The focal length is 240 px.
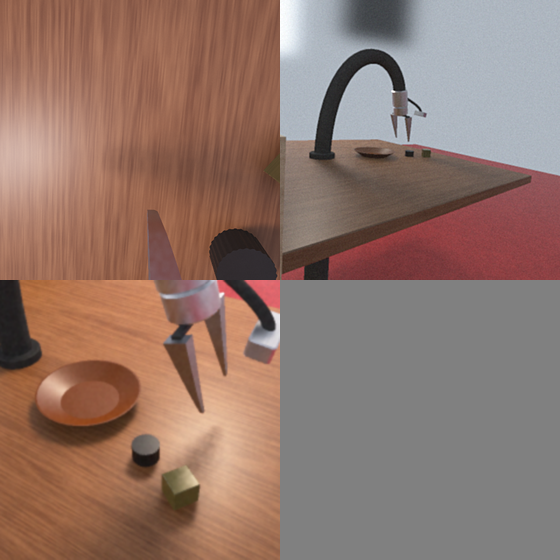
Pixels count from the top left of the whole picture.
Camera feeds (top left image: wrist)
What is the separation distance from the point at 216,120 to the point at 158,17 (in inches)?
3.33

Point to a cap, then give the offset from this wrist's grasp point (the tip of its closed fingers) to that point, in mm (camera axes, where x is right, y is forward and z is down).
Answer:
[240,257], offset (106, 32, 41)

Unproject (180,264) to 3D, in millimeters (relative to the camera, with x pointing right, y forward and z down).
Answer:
(33, 198, 103)

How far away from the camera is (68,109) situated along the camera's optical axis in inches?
7.35

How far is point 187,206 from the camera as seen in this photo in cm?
19.0

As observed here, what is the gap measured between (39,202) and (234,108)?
0.568 feet

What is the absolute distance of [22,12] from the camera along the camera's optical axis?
0.179 meters

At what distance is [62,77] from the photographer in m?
0.183

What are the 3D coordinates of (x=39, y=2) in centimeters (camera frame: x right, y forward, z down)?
(-7.4, 17.6, -10.2)

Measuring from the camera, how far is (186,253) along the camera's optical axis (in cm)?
19.6

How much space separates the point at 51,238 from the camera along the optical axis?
0.675 ft

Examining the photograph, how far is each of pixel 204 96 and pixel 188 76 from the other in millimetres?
19

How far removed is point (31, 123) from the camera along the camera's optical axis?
0.191 meters

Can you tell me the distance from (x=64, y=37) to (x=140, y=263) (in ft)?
0.624

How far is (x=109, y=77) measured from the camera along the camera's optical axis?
18.0 centimetres
